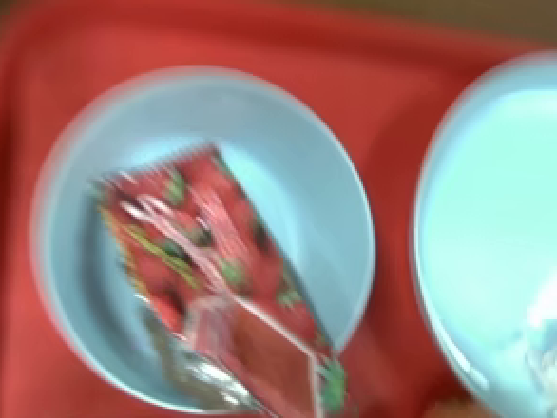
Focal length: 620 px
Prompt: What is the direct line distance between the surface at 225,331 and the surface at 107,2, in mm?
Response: It comes to 144 mm.

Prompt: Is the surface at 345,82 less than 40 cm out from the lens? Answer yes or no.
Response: yes

